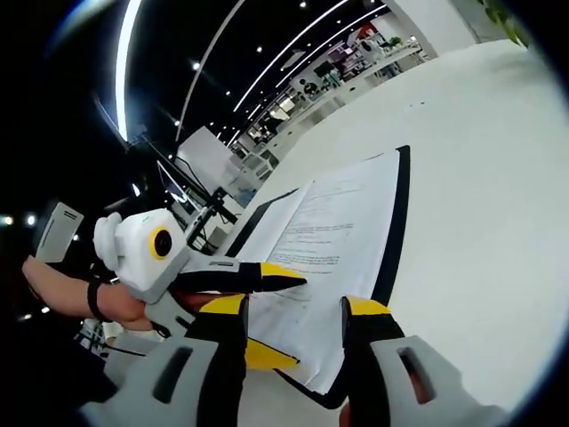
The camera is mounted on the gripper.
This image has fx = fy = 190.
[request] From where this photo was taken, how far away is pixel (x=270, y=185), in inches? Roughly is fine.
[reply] Estimated at 28 inches.
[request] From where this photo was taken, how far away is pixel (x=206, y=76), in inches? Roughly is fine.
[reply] Estimated at 116 inches.
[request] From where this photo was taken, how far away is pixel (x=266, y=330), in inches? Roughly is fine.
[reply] Estimated at 7 inches.
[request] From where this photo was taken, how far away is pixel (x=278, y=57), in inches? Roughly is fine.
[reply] Estimated at 150 inches.
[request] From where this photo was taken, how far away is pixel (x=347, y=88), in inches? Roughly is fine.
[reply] Estimated at 73 inches.
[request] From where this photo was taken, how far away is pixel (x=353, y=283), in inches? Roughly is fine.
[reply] Estimated at 6 inches.
